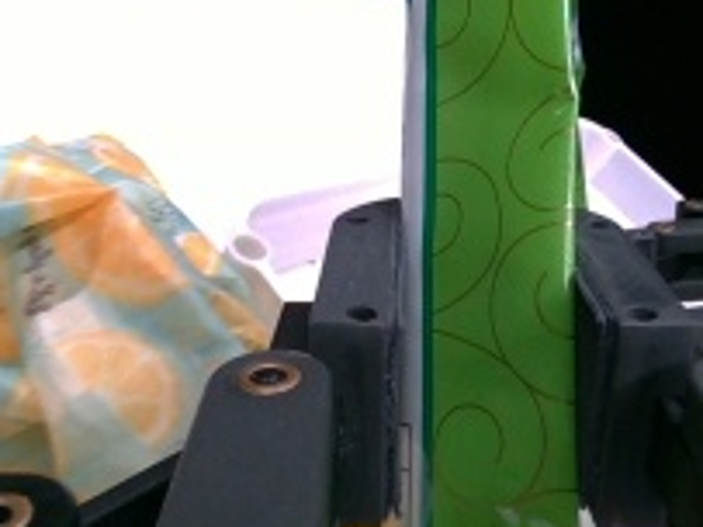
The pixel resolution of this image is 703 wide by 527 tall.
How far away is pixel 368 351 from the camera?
0.083 m

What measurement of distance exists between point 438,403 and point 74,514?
0.042m

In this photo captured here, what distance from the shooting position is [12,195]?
186 millimetres

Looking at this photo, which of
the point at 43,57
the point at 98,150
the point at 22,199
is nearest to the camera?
the point at 22,199

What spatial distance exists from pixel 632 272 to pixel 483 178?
0.83 inches

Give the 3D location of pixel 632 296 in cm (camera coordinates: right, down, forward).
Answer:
(3.2, 0.4, 8.3)

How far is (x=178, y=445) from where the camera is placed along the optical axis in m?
0.192

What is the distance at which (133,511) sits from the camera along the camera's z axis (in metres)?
0.072

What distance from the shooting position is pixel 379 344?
83 mm

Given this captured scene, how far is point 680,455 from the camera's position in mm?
75

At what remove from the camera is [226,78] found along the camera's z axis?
1.358ft

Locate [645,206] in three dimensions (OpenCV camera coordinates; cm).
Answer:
(19.2, -3.7, 47.4)

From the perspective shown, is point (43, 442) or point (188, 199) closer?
point (43, 442)

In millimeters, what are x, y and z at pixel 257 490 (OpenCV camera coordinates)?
(-7, 19, 62)

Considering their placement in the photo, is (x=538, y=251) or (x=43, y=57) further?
(x=43, y=57)

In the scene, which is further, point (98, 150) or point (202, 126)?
point (202, 126)

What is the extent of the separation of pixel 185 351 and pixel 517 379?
12.8cm

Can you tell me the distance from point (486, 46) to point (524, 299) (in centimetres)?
3.1

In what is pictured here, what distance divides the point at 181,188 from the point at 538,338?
27.0cm

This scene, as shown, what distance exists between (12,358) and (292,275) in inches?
5.48

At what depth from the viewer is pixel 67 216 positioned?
200 millimetres

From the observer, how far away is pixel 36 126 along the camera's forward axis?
0.328 meters

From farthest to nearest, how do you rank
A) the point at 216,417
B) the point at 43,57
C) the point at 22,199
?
the point at 43,57
the point at 22,199
the point at 216,417
